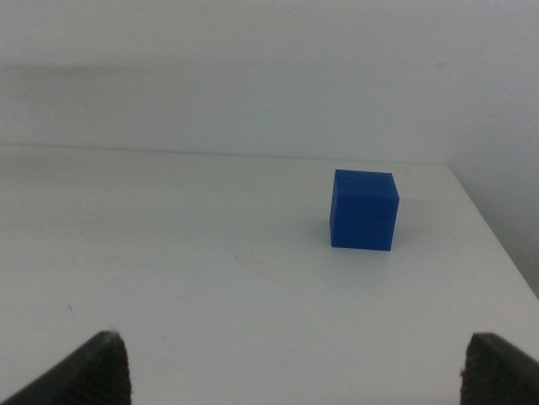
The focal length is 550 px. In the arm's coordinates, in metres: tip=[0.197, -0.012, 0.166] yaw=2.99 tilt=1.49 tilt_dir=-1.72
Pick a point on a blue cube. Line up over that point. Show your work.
Blue cube: pixel (364, 210)
Where the gripper would land: below the picture
Gap right in the picture ≈ 0.075 m
Gap up in the picture ≈ 0.320 m
Picture right, in the arm's axes = (cos(yaw), sin(yaw)) = (cos(2.99), sin(2.99)) = (-0.989, 0.151)
Picture up, in the arm's axes = (-sin(yaw), cos(yaw)) = (-0.151, -0.989)
Move = gap right × picture right + gap up × picture up = 0.075 × (-0.989, 0.151) + 0.320 × (-0.151, -0.989) = (-0.122, -0.305) m
Goal = tip + move = (0.197, -0.012) + (-0.122, -0.305) = (0.075, -0.317) m
Distance to move = √((-0.122)² + (-0.305)²) = 0.328 m
Lined up to begin with (within 0.02 m)? 0.328 ≥ 0.02, so no
